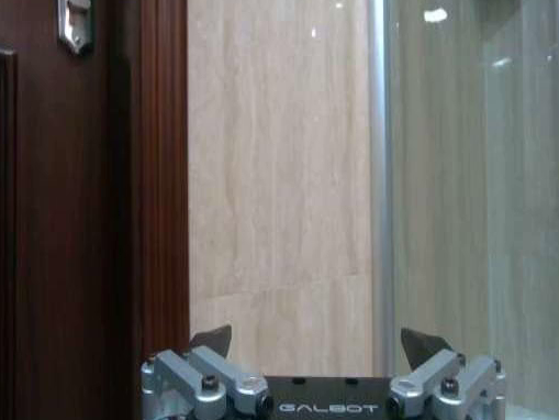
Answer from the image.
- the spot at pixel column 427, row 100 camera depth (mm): 806
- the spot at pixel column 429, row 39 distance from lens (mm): 807
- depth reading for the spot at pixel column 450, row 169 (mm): 762
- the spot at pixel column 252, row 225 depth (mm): 634
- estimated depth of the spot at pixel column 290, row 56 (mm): 704
